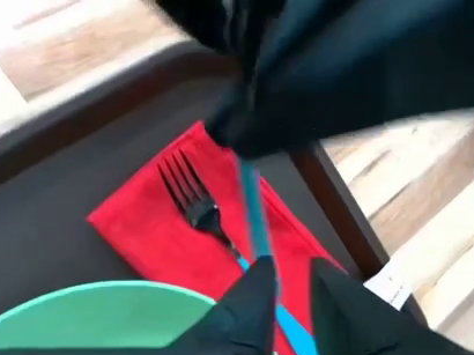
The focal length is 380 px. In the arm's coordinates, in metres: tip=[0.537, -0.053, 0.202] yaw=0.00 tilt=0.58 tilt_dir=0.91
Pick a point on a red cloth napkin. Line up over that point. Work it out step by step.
Red cloth napkin: at (179, 256)
Going straight down, the gripper lands at: (297, 276)
Error right in the picture: about -0.005 m
Error up in the picture: about 0.003 m
Picture right, in the arm's axes = (cos(yaw), sin(yaw)) = (cos(0.00), sin(0.00)) = (1.000, 0.000)
Picture up, in the arm's axes = (-sin(yaw), cos(yaw)) = (0.000, 1.000)
Move = error right * picture right + error up * picture up = -0.005 * (1.000, 0.000) + 0.003 * (0.000, 1.000) = (-0.005, 0.003) m
New position = tip + move = (0.537, -0.053) + (-0.005, 0.003) = (0.532, -0.050) m
Distance to move = sqrt((-0.005)^2 + 0.003^2) = 0.006 m
Lined up before the move (within 0.02 m)? 0.006 < 0.02, so yes
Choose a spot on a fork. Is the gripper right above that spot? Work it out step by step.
Fork: at (192, 198)
Going straight down, the gripper lands at: (297, 276)
Error right in the picture: about 0.003 m
Error up in the picture: about 0.046 m
Picture right, in the arm's axes = (cos(yaw), sin(yaw)) = (cos(0.00), sin(0.00)) = (1.000, 0.000)
Picture up, in the arm's axes = (-sin(yaw), cos(yaw)) = (0.000, 1.000)
Move = error right * picture right + error up * picture up = 0.003 * (1.000, 0.000) + 0.046 * (0.000, 1.000) = (0.003, 0.046) m
New position = tip + move = (0.537, -0.053) + (0.003, 0.046) = (0.540, -0.007) m
Distance to move = sqrt(0.003^2 + 0.046^2) = 0.046 m
Lined up (within 0.02 m)? 0.046 >= 0.02, so no
